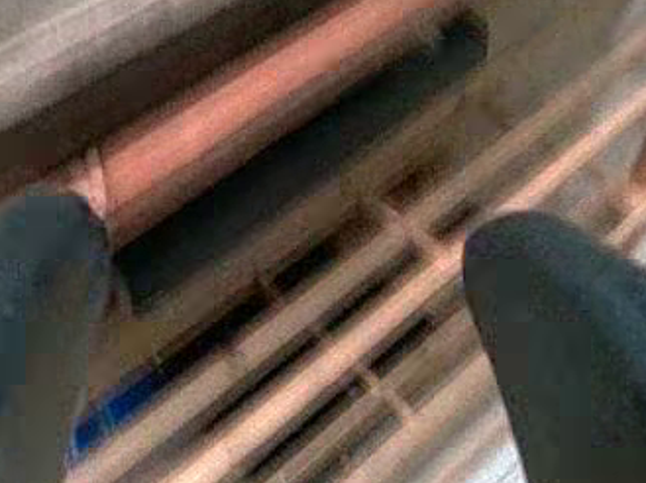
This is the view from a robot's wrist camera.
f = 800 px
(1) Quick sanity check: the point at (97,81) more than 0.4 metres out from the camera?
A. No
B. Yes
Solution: A.
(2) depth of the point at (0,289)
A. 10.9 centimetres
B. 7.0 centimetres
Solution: B.
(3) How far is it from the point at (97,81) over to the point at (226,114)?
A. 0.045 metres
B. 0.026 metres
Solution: A.
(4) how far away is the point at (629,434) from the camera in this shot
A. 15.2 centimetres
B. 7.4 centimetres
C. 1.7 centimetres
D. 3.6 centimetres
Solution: B.
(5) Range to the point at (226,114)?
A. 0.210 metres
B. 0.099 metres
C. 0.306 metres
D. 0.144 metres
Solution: A.
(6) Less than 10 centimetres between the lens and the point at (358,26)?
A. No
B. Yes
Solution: A.
